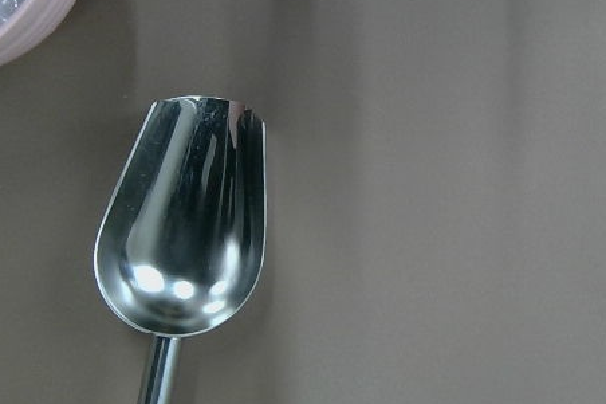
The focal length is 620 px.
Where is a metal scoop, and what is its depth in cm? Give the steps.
Pixel: (178, 250)
Opposite edges: (94, 266), (226, 319)
Size in the image = √((226 - 94)² + (319 - 266)²) = 142 px
Real size ≈ 8.2 cm
Depth = focal length × real size / size in the image = 620 × 8.2 / 142 = 35.8 cm
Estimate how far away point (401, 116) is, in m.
0.398
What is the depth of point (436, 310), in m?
0.403
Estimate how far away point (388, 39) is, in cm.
39.6
